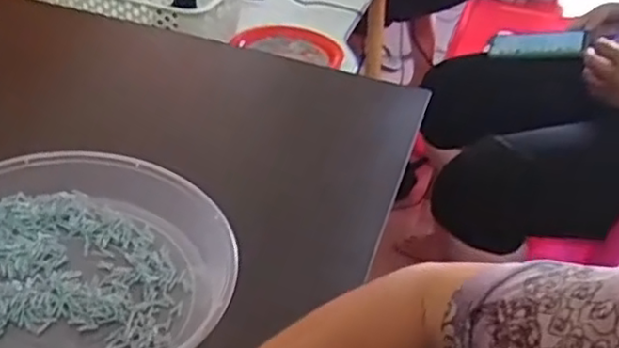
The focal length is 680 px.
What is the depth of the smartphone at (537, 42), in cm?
124.5
